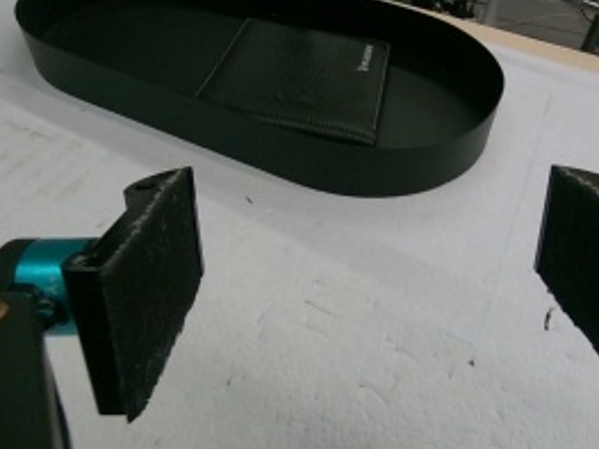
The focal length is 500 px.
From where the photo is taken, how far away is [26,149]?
0.253 meters

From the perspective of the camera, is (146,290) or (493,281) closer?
(146,290)

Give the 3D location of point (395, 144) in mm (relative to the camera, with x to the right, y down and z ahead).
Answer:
(52, -43, 265)

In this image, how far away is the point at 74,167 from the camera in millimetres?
245

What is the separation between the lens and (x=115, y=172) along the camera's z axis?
243mm

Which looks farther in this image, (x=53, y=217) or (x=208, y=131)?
(x=208, y=131)

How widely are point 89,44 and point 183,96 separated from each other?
0.134 meters

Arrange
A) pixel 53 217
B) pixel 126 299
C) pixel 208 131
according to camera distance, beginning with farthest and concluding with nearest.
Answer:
pixel 208 131 > pixel 53 217 > pixel 126 299

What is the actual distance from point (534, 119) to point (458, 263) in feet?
0.428

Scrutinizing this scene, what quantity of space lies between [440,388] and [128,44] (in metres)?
0.288

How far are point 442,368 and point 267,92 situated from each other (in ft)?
0.551

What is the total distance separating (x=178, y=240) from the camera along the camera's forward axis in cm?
10.8

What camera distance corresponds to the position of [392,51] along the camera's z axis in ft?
1.067

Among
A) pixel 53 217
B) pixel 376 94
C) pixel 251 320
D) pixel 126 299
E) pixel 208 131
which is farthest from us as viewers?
pixel 376 94

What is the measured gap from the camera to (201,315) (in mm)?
188

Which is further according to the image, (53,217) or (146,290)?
(53,217)

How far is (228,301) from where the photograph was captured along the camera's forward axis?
0.633ft

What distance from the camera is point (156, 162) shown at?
0.248 metres

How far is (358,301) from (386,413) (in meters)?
0.045

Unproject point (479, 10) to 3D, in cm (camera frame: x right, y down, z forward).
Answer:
(67.9, -80.8, 182.2)

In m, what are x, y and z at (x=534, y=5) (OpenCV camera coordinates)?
(0.973, -0.907, 1.987)

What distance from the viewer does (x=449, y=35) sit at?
11.81 inches

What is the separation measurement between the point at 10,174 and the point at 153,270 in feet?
0.608
